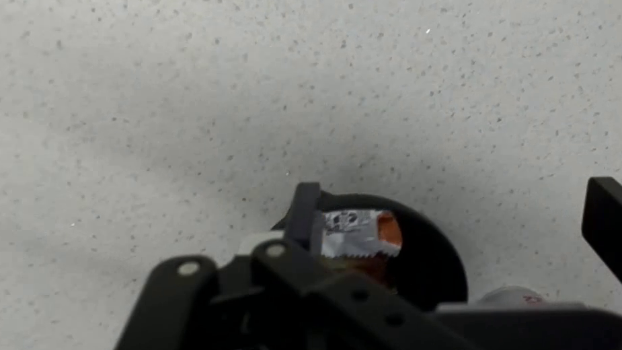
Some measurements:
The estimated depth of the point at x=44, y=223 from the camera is 28.9cm.
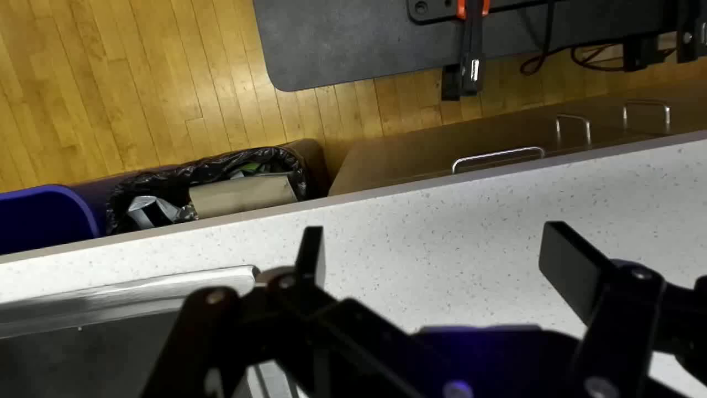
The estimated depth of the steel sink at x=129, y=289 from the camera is 38.4cm.
